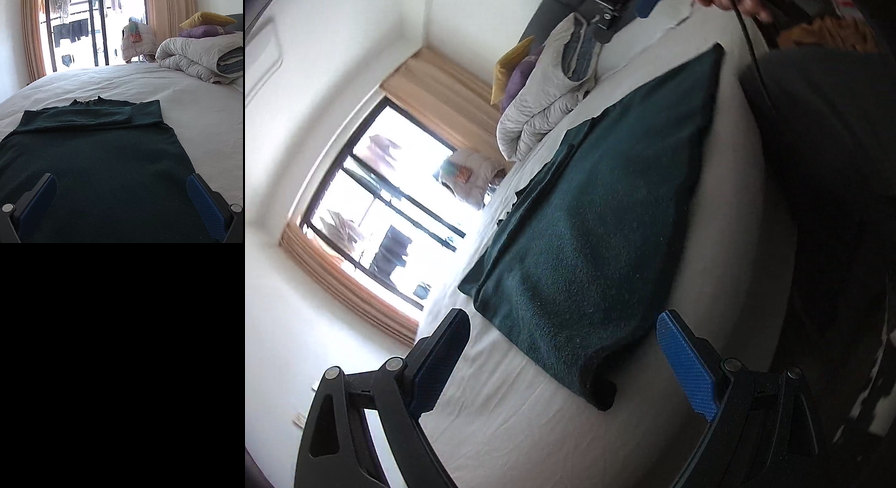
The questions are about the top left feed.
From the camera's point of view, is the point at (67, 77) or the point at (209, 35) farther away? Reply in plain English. Of the point at (209, 35) and the point at (67, 77), the one farther from the camera is the point at (67, 77).
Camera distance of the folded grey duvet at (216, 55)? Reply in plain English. The folded grey duvet at (216, 55) lies at roughly 31.0 inches from the camera.
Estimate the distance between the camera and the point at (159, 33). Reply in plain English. The camera is separated from the point at (159, 33) by 94.5 inches.
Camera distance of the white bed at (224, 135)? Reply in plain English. The camera sees the white bed at (224, 135) at a depth of 14.3 inches.
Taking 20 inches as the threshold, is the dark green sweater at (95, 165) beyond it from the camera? No.
